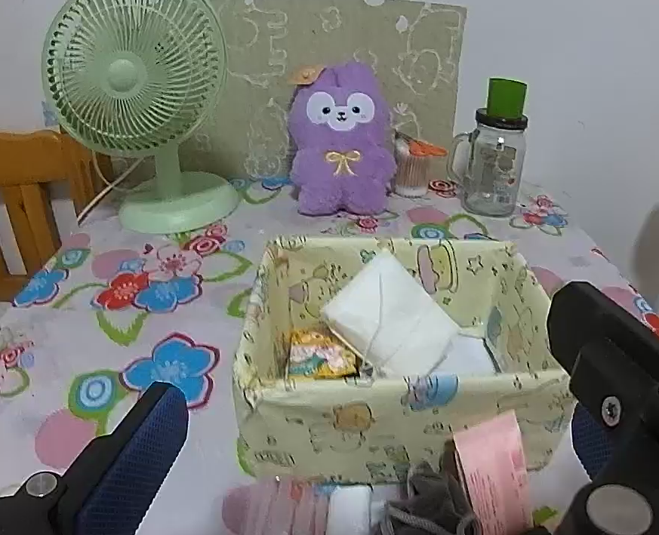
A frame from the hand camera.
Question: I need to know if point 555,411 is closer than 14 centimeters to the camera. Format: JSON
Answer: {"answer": false}

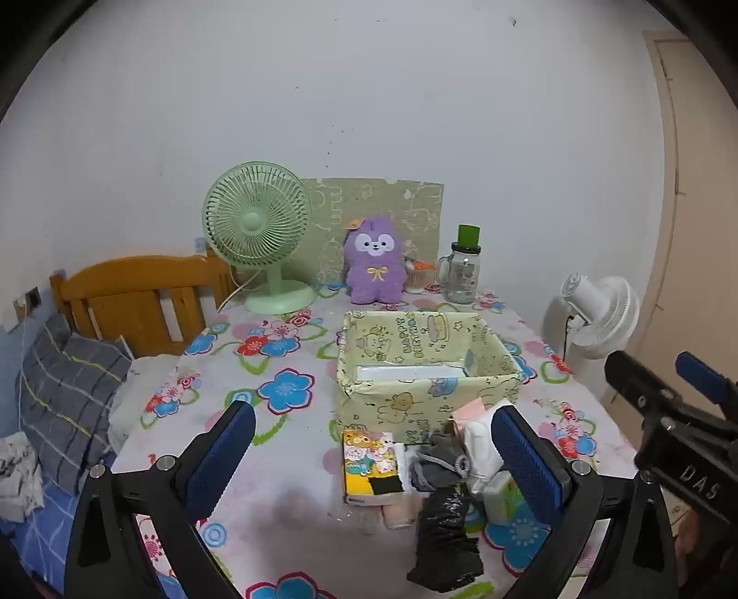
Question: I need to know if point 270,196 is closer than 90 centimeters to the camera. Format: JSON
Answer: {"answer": true}

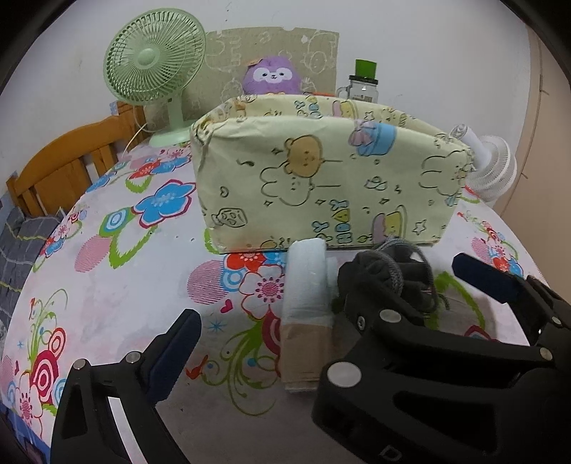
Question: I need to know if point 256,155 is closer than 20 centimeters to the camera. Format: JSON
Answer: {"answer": true}

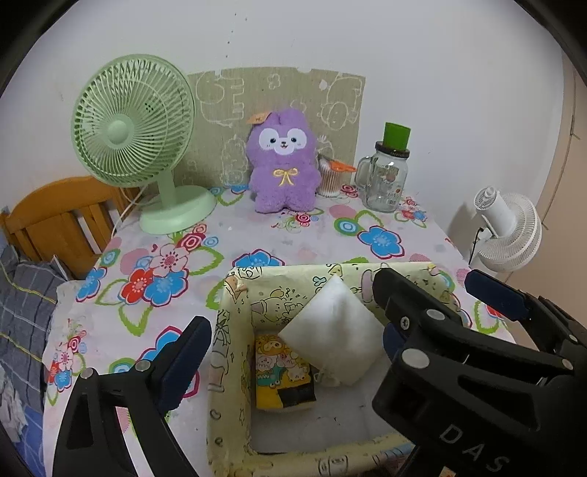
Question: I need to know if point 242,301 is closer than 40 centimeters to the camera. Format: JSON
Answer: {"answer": true}

